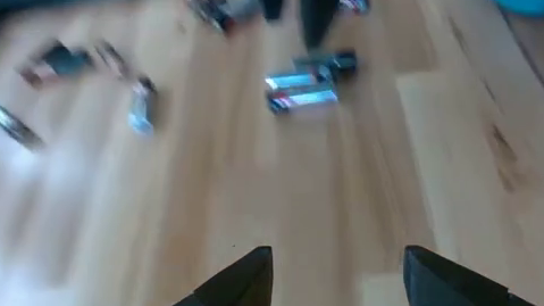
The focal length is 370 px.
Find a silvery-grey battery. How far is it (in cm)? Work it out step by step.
Location: (293, 98)
Endpoints: (268, 103), (336, 93)
Span in the image = √((336 - 268)² + (103 - 93)²) = 69 px
Physical span ≈ 4.9 cm
Distance from the camera = focal length · physical span / span in the image = 370 · 4.9 / 69 = 26.3 cm
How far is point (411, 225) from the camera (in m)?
0.205
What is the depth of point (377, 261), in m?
0.199
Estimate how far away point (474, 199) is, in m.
0.206
